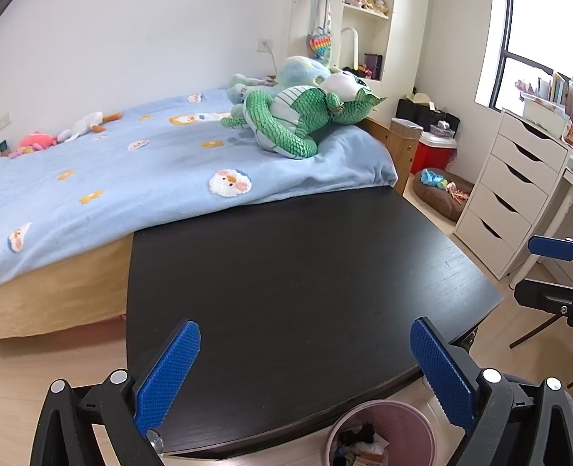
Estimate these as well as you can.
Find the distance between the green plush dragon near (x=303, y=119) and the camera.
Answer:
Approximately 57.2 cm.
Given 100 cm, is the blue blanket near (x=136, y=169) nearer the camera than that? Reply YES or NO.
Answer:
YES
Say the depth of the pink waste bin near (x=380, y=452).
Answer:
About 39.2 cm from the camera.
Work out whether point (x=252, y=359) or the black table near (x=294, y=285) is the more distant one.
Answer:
That would be the black table near (x=294, y=285).
